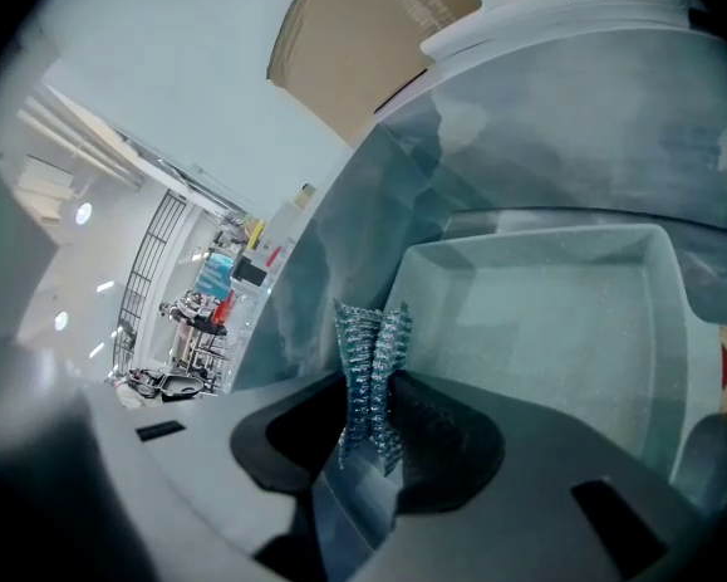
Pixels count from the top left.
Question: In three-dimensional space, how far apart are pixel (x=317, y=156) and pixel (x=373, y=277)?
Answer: Best guess: 49.6 centimetres.

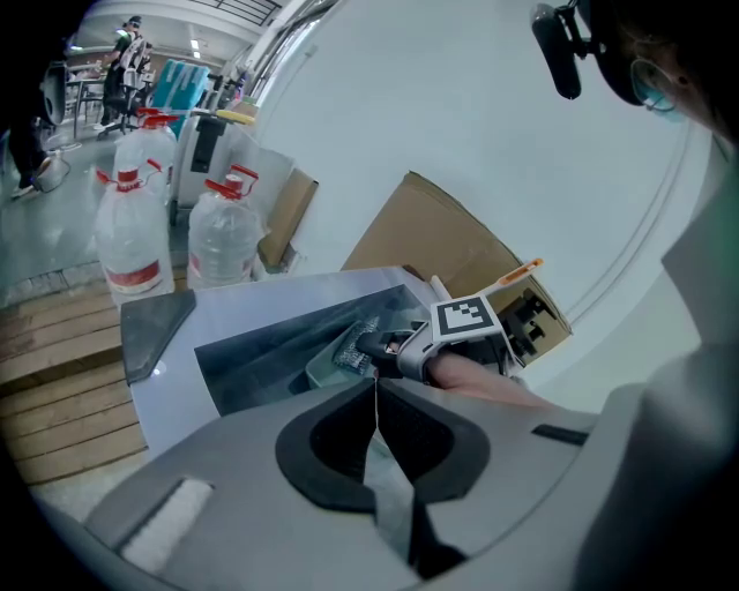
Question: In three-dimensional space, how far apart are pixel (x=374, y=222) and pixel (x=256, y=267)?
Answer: Best guess: 73.6 centimetres.

